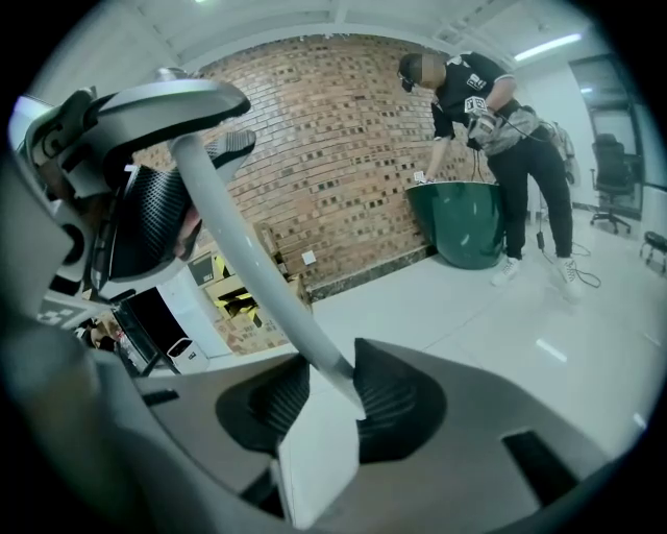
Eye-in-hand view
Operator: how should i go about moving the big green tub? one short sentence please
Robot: grip it firmly by the rim with both hands and keep it level, checking it's not too heavy first.
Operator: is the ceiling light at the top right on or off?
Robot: switched on
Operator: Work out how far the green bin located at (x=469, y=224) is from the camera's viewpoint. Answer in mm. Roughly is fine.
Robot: Measured from the camera, the green bin located at (x=469, y=224) is 760 millimetres away.
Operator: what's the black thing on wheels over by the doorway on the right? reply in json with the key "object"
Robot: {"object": "office chair"}
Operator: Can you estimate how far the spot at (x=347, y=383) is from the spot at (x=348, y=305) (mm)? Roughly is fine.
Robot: A string stretched from the spot at (x=348, y=305) to the spot at (x=347, y=383) would measure 1075 millimetres.
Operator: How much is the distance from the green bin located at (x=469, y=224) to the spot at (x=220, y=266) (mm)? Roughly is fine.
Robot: The actual distance between the green bin located at (x=469, y=224) and the spot at (x=220, y=266) is close to 1513 millimetres.
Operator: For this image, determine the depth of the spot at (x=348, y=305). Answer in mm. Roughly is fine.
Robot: The depth of the spot at (x=348, y=305) is 1143 millimetres.
